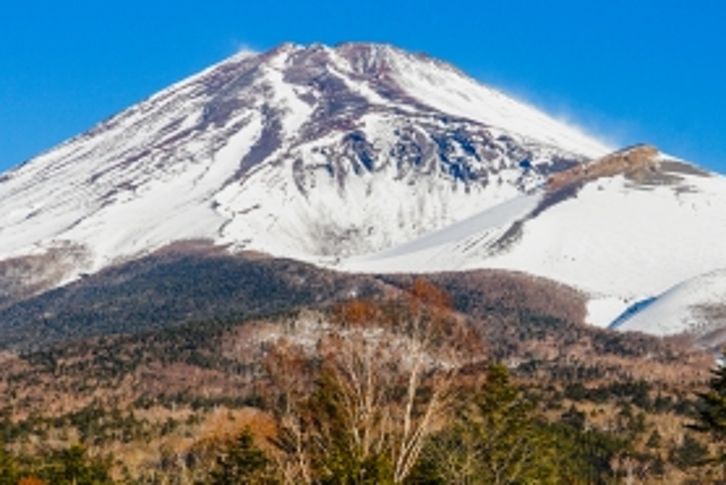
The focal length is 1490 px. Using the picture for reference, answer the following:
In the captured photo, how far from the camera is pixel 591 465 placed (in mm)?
68275

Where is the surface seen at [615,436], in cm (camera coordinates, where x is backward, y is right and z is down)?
(-7861, 1339, 1034)

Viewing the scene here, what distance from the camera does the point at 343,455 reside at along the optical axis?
32562 mm

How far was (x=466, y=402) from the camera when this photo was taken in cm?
4347

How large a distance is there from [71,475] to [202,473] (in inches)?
233

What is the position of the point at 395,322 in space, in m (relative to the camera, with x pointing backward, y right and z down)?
(-39.18, 0.86, 2.10)

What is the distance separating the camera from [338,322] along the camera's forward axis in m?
40.2

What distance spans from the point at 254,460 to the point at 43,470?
22.7 meters

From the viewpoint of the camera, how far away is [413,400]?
129ft

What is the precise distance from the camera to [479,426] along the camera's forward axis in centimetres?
3964

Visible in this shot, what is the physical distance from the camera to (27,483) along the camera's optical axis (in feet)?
188

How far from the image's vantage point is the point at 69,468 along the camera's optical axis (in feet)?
176

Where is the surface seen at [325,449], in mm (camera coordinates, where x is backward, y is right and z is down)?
(-38639, -982, 5408)

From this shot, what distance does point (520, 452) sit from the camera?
3998cm
